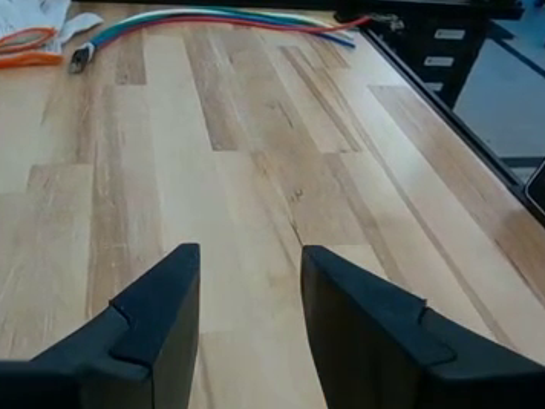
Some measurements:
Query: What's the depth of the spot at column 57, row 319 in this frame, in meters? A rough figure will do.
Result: 0.25 m
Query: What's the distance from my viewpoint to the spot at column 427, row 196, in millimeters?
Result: 387 mm
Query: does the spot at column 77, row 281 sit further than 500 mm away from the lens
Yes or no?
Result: no
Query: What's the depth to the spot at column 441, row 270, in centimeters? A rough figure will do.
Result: 33 cm
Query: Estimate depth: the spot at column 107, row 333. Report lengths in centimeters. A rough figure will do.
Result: 7 cm
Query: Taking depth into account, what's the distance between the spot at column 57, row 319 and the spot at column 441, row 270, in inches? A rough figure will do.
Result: 9 in
